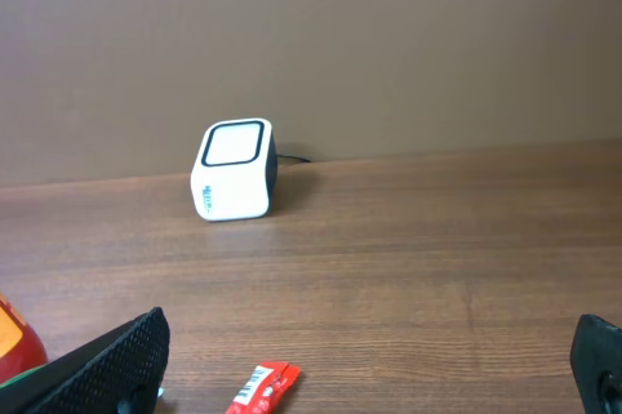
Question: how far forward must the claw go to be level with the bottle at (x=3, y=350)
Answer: Still 12.7 cm.

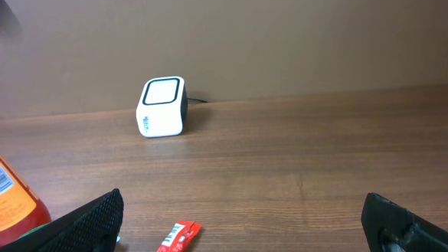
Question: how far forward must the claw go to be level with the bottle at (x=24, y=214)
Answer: Still 12.7 cm.

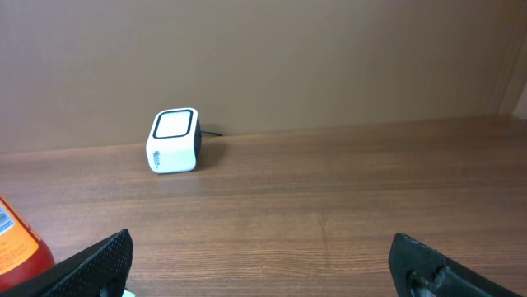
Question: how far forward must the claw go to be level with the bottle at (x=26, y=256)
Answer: Still 12.7 cm.

